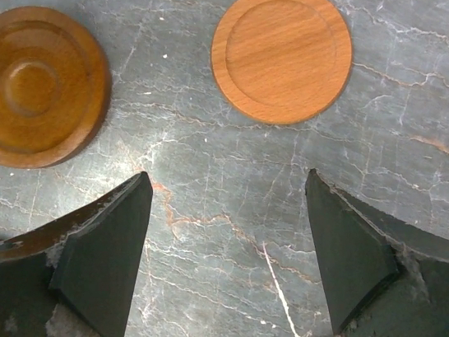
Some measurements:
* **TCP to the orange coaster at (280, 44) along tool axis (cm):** 11.0
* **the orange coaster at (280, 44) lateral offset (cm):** right by 3.3
